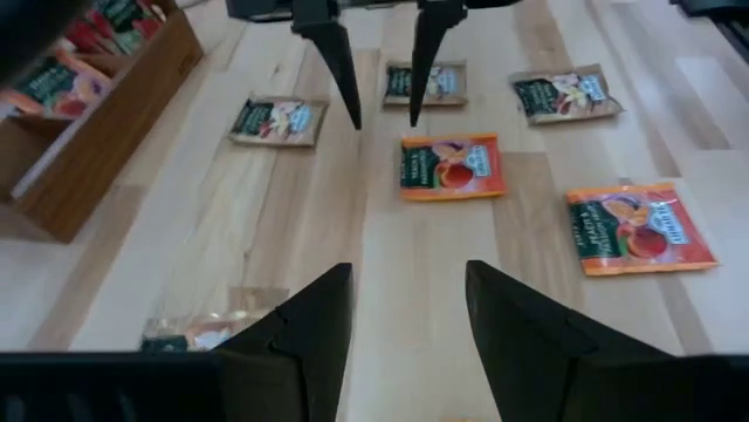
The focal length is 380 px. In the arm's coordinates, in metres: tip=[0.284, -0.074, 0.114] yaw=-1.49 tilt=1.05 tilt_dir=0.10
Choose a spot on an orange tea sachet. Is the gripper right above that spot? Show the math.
Orange tea sachet: pixel (636, 233)
Where the gripper would land: (407, 392)
Offset right in the image ≈ 0.147 m
Offset up in the image ≈ 0.086 m
Image right, in the arm's axes = (cos(yaw), sin(yaw)) = (cos(-1.49), sin(-1.49)) = (0.081, -0.997)
Image up, in the arm's axes = (-sin(yaw), cos(yaw)) = (0.997, 0.081)
Move = offset right × image right + offset up × image up = 0.147 × (0.081, -0.997) + 0.086 × (0.997, 0.081) = (0.098, -0.140) m
Target = tip + move = (0.284, -0.074) + (0.098, -0.140) = (0.382, -0.214) m
Length of the move = √(0.098² + (-0.140)²) = 0.171 m
Lined up (within 0.02 m)? 0.171 ≥ 0.02, so no
